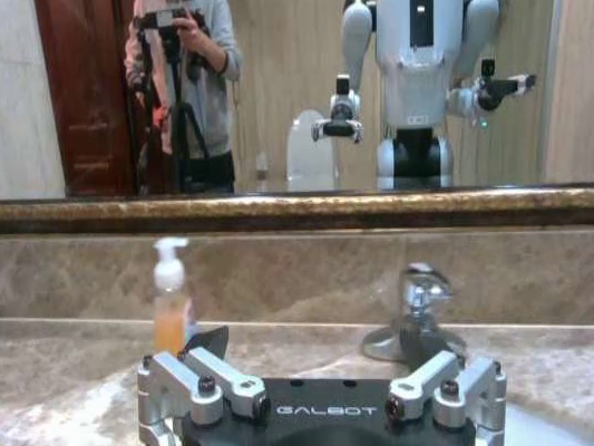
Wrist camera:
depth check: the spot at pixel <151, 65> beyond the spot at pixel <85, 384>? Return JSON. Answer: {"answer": true}
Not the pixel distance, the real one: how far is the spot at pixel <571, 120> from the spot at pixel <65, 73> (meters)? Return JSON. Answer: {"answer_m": 2.18}
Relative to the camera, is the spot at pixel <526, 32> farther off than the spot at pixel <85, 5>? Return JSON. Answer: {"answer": true}
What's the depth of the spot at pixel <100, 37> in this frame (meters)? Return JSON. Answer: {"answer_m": 1.60}
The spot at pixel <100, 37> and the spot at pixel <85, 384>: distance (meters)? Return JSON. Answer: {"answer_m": 1.51}
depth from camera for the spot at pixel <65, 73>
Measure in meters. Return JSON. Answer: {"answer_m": 1.50}
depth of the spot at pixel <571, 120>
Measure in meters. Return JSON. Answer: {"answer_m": 1.56}
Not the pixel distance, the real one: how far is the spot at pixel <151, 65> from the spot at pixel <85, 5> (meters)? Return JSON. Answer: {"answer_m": 0.51}
